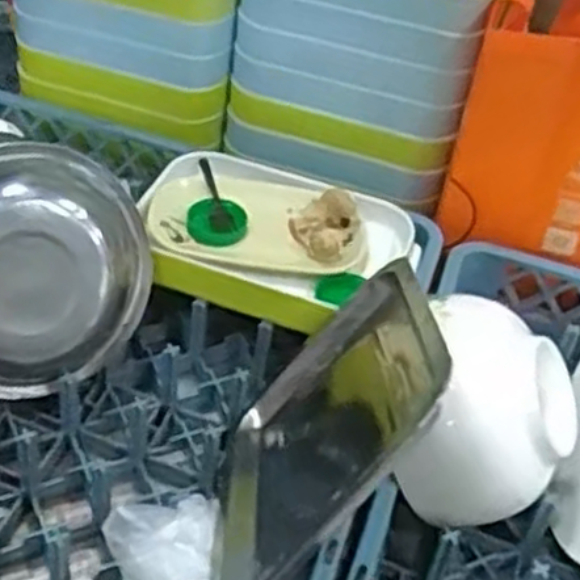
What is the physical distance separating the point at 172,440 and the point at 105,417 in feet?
0.179

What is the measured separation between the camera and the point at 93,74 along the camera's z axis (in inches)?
33.40

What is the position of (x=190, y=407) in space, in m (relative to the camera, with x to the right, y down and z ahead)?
(-0.078, 0.091, 0.732)

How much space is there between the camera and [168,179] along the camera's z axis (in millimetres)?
790

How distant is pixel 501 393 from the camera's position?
60.9 cm

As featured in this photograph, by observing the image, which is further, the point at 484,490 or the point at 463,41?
the point at 463,41

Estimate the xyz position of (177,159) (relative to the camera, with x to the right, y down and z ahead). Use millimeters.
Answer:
(-99, -115, 803)

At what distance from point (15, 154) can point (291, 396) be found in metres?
0.267

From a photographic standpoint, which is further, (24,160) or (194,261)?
(194,261)

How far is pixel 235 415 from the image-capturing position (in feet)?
2.345

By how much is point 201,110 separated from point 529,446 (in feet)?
1.450

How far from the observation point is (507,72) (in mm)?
728

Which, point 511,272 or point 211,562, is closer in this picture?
point 211,562

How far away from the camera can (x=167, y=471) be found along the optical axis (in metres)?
0.695

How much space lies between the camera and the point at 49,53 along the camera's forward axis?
853mm

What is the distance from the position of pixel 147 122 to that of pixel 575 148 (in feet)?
1.294

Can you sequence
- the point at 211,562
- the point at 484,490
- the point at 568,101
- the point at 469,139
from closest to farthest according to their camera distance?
the point at 211,562 < the point at 484,490 < the point at 568,101 < the point at 469,139

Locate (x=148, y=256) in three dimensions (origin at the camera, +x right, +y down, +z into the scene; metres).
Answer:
(-0.109, -0.026, 0.707)

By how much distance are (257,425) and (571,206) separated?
0.311 meters

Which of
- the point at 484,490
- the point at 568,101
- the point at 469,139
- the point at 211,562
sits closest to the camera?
the point at 211,562

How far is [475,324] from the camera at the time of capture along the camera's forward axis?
24.40 inches

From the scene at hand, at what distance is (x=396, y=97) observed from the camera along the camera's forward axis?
2.618ft

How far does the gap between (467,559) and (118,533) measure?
9.61 inches
